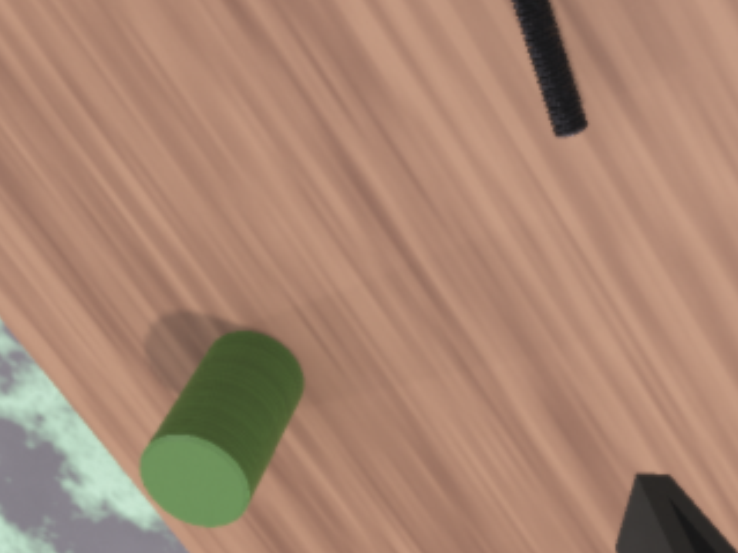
the cylinder at x=223, y=429 range from camera - 291 mm
the bolt at x=530, y=1 compared to the surface at x=327, y=470, nearer - the bolt at x=530, y=1
closer: the surface at x=149, y=547 or the surface at x=611, y=128 - the surface at x=611, y=128
real distance the surface at x=327, y=470 to the bolt at x=530, y=1 - 161 mm
estimated 3D distance, the surface at x=288, y=220 to the cylinder at x=223, y=429 - 59 mm
the surface at x=704, y=193 z-depth - 278 mm
the surface at x=288, y=220 z-depth - 308 mm
depth of the surface at x=581, y=431 - 319 mm
